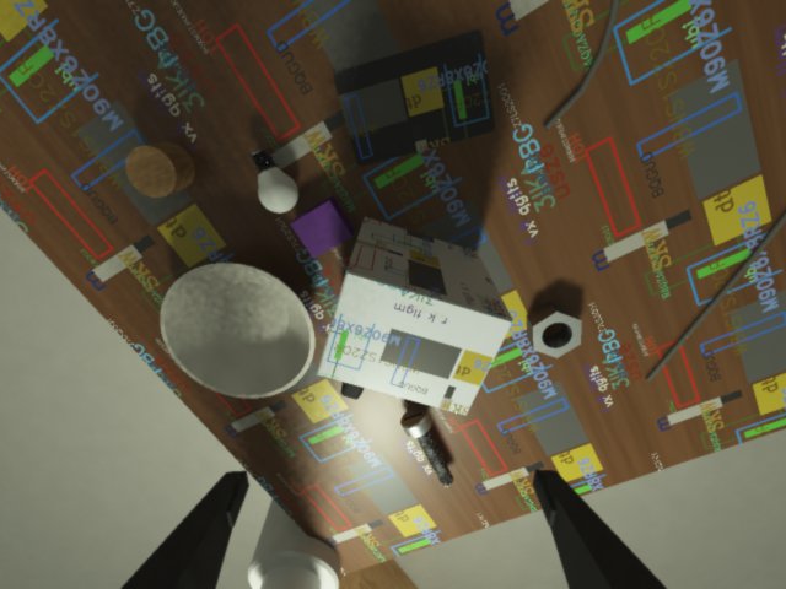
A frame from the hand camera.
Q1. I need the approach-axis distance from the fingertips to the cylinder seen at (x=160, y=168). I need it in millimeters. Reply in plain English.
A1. Moving straight along its axis, the tool tip reaches the level of the cylinder seen at (x=160, y=168) after 155 millimeters.

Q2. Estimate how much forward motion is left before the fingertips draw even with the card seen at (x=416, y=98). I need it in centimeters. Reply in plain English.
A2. The remaining forward travel before the fingers are even with the card seen at (x=416, y=98) is 17.3 centimeters.

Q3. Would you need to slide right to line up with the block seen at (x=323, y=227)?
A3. no

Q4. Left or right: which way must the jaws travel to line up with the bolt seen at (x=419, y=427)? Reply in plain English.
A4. With respect to the fingers, the bolt seen at (x=419, y=427) is located on the right.

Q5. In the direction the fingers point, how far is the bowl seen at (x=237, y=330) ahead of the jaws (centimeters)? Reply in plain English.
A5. The gripper's remaining advance to be level with the bowl seen at (x=237, y=330) is 17.6 centimeters.

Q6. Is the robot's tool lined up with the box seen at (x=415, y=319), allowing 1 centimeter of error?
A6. no

